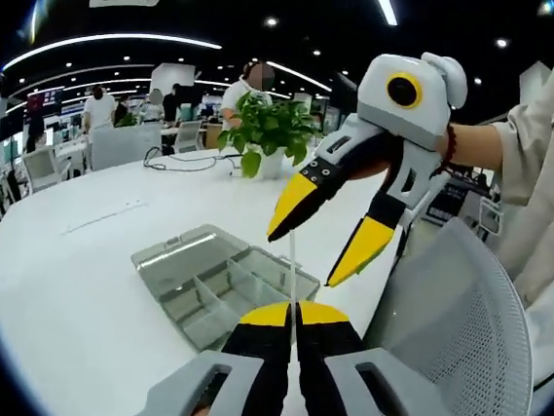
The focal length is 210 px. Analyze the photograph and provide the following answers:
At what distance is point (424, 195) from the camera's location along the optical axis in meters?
0.11

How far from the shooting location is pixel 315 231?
17.26 inches

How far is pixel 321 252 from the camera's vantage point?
368mm

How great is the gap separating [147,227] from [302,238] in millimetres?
331

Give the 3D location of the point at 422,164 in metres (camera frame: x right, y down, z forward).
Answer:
(0.106, -0.033, 0.121)

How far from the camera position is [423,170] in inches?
4.70

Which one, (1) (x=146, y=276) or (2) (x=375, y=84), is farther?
(1) (x=146, y=276)

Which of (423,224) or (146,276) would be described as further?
(423,224)

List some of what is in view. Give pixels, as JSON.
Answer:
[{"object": "divider", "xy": [292, 272]}]

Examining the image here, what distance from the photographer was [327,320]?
8.0 centimetres

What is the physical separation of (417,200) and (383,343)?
193mm

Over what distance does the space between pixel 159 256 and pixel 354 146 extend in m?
0.29

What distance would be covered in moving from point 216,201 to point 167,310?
38.1cm

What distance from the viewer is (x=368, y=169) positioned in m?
0.16

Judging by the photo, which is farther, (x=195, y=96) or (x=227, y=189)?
(x=195, y=96)

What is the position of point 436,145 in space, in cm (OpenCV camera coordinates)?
(11.9, -4.8, 11.5)

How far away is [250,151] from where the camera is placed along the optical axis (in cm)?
65.8

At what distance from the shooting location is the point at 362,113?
0.487ft
